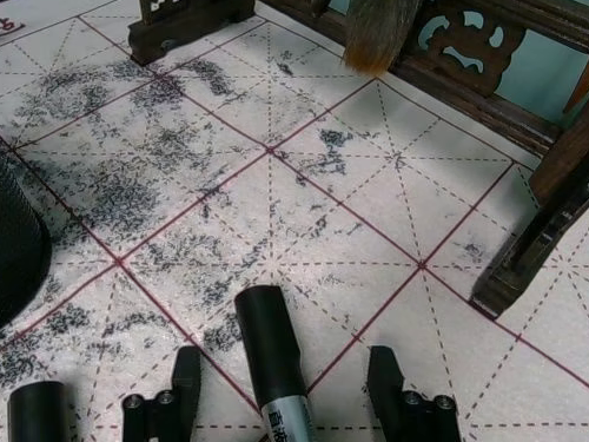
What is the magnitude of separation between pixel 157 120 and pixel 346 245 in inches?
5.25

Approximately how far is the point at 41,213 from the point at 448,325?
0.20 m

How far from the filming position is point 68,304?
0.635 ft

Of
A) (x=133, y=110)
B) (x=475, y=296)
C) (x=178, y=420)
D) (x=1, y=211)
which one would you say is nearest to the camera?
(x=178, y=420)

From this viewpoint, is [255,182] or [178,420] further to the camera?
[255,182]

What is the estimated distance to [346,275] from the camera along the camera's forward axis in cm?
21.5

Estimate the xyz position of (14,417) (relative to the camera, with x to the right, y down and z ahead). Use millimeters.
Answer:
(-95, 67, 151)

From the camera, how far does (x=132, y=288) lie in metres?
0.20

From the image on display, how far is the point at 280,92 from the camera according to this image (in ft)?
0.95

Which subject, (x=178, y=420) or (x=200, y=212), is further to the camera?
(x=200, y=212)

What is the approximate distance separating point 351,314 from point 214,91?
16.5 cm

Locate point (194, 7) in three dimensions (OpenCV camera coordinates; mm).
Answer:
(-65, -140, 298)

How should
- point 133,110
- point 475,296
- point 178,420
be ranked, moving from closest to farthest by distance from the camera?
point 178,420
point 475,296
point 133,110

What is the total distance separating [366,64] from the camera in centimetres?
20.8

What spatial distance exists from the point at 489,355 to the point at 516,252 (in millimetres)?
45

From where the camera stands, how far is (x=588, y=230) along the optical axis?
0.802 feet

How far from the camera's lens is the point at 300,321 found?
19.9cm

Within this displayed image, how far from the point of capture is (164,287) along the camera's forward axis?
0.20 m

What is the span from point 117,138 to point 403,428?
207 mm

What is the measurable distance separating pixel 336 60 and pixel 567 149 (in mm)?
169

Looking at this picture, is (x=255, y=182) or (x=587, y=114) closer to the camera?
(x=587, y=114)

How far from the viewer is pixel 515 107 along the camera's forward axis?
0.20 m

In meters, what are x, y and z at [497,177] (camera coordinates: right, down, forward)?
(0.111, -0.024, 0.262)
